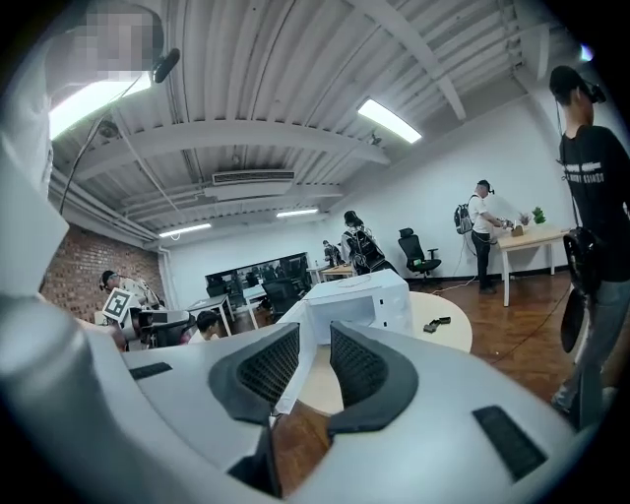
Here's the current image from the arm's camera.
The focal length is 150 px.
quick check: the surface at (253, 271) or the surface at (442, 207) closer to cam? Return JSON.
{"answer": "surface at (442, 207)"}
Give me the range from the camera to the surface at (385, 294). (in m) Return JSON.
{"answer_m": 0.5}
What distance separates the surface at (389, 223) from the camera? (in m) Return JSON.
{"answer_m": 3.2}
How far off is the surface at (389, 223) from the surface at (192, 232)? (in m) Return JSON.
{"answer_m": 5.1}
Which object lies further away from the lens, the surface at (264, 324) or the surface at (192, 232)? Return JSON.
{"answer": "surface at (192, 232)"}
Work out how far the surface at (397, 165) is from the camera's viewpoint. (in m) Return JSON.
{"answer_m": 2.6}
